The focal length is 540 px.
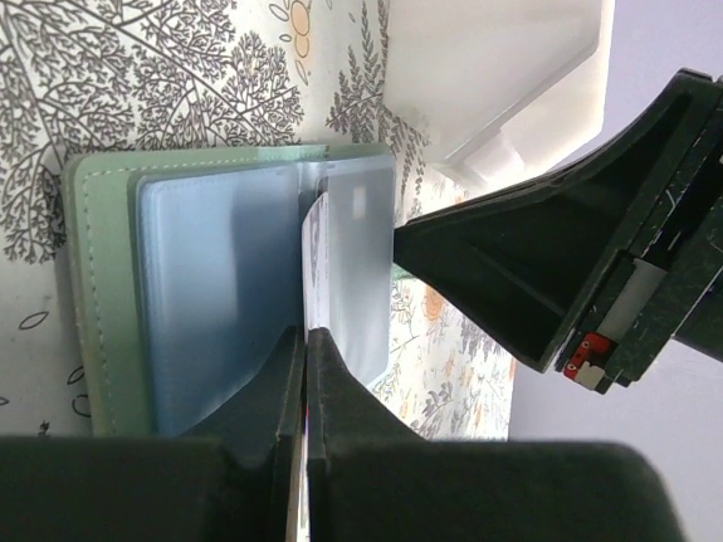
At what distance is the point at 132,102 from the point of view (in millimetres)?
108

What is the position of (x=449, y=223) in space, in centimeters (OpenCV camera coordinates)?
(3.3, -1.8, 20.8)

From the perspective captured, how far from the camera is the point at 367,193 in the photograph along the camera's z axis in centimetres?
19.8

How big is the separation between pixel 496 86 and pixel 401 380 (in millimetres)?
155

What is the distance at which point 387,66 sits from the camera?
0.732 feet

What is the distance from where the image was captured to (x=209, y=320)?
0.127m

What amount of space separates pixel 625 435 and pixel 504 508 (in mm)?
744

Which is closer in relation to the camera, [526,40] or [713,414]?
[526,40]

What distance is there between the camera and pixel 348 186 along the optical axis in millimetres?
186

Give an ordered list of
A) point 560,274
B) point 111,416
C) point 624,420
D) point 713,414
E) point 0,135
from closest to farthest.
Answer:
point 0,135 < point 111,416 < point 560,274 < point 713,414 < point 624,420

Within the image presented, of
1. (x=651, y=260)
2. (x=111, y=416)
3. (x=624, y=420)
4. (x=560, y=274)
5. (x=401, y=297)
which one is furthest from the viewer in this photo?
(x=624, y=420)

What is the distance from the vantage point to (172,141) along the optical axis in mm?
119

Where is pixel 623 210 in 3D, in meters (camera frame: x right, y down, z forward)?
(0.080, -0.019, 0.172)

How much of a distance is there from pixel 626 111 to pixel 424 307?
49.3 cm

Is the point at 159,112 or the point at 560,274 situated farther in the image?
the point at 560,274

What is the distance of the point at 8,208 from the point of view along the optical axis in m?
0.086

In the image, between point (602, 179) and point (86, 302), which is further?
point (602, 179)

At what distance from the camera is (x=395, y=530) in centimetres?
3.1

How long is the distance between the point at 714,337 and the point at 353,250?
11.5 cm

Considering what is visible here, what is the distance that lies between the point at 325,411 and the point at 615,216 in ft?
0.419

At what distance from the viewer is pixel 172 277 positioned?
0.114m

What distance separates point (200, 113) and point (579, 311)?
0.420 ft

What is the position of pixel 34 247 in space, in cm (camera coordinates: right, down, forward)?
(-5.8, -0.4, 9.1)
